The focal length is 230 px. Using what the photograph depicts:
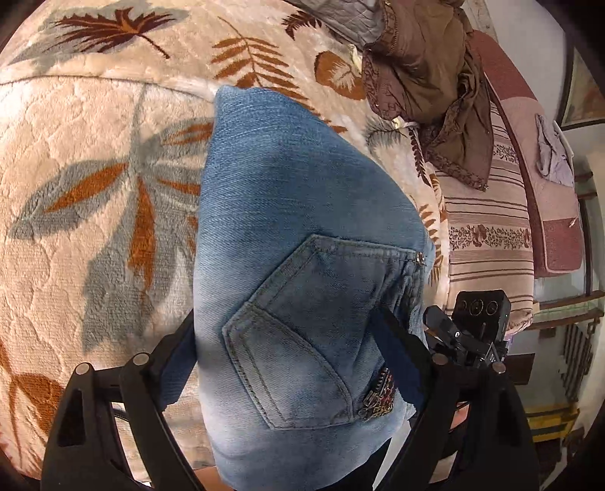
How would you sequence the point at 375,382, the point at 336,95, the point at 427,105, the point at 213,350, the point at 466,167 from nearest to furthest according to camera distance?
the point at 213,350
the point at 375,382
the point at 336,95
the point at 427,105
the point at 466,167

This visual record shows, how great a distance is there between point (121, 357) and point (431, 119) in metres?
0.598

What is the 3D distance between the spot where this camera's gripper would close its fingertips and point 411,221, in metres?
0.097

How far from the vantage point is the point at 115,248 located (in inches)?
3.44

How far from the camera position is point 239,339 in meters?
0.092

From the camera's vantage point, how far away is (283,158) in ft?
0.335

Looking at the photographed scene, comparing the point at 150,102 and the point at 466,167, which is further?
the point at 466,167

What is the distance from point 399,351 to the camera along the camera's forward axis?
83 millimetres

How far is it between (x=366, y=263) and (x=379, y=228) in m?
0.022

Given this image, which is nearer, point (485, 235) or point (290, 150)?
point (290, 150)

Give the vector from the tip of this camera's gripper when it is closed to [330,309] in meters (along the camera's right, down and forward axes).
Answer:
(0.020, -0.004, -0.022)

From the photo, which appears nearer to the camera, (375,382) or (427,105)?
(375,382)

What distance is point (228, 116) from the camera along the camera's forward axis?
0.334ft

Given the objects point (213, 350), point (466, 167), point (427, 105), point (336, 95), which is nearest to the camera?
point (213, 350)

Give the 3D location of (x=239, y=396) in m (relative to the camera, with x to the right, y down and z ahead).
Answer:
(-0.023, 0.068, 0.089)

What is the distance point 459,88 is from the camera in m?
0.308

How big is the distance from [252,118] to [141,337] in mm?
119

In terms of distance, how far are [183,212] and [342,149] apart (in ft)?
0.303

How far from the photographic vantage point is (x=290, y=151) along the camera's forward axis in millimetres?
103

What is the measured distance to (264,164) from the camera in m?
0.100

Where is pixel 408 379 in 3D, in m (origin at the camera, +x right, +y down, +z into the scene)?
(0.045, 0.051, 0.070)

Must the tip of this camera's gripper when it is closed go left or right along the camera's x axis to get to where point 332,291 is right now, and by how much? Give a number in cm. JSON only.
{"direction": "right", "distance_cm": 2.1}

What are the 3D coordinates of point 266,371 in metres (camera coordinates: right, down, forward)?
(-0.011, 0.056, 0.094)

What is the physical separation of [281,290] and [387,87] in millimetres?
429

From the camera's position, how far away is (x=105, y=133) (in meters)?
0.085

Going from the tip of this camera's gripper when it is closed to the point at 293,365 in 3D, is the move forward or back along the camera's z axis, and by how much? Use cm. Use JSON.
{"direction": "back", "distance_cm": 3.2}

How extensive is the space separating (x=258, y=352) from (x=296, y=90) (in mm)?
240
